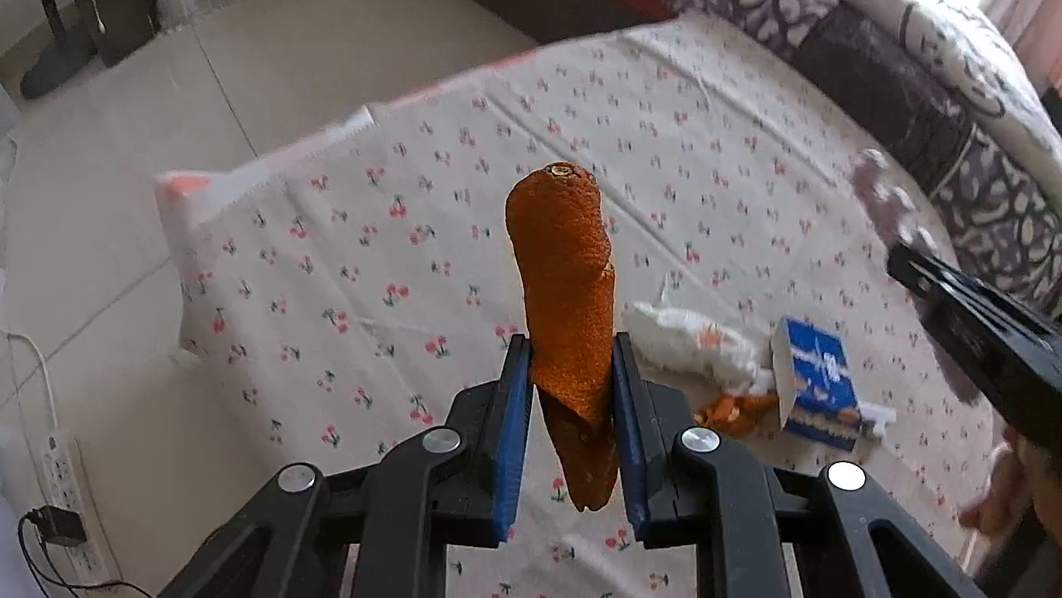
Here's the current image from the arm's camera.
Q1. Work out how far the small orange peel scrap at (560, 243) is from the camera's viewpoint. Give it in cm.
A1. 11.7

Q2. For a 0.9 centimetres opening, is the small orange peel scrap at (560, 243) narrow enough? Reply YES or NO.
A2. NO

